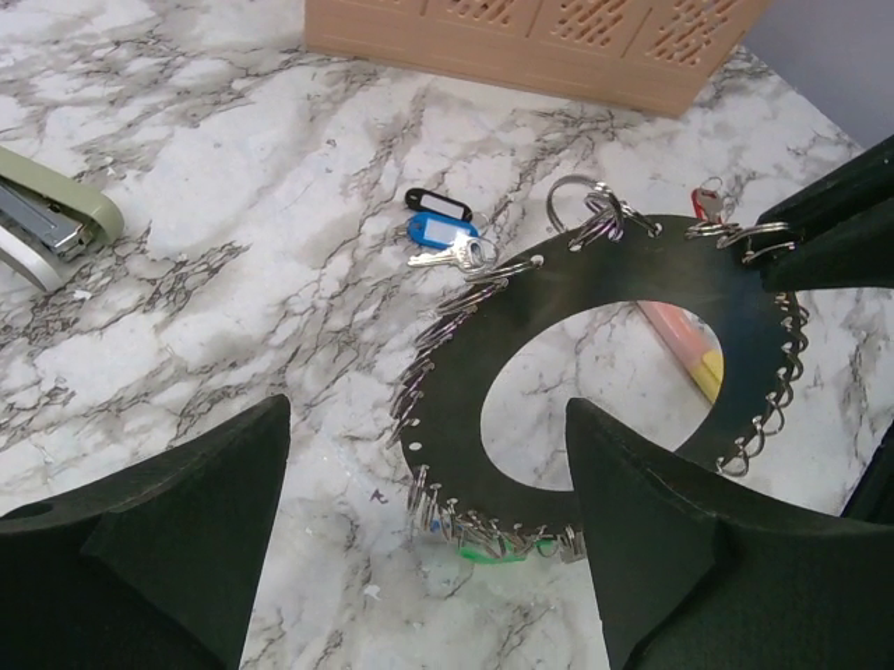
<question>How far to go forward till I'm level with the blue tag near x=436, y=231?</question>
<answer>Roughly 20.9 centimetres</answer>
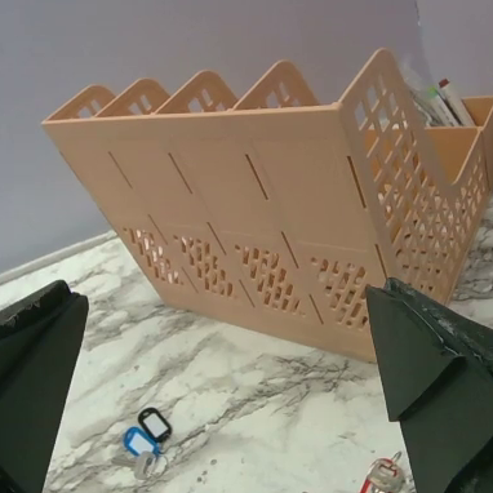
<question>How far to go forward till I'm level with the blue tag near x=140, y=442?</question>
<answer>Roughly 7.6 centimetres</answer>
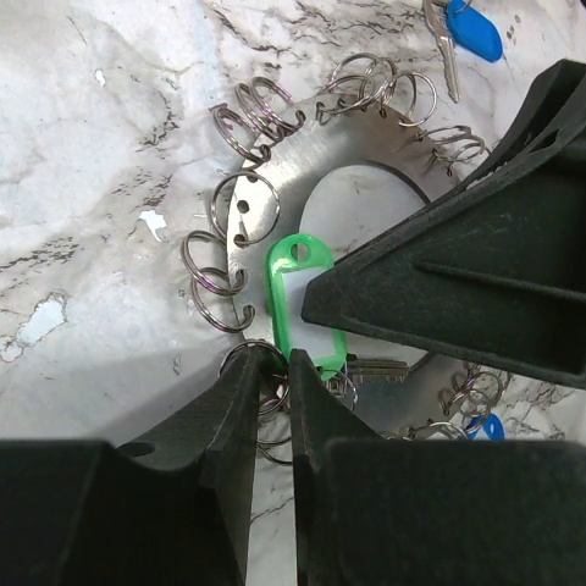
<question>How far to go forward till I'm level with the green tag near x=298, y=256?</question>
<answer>Roughly 3.2 centimetres</answer>
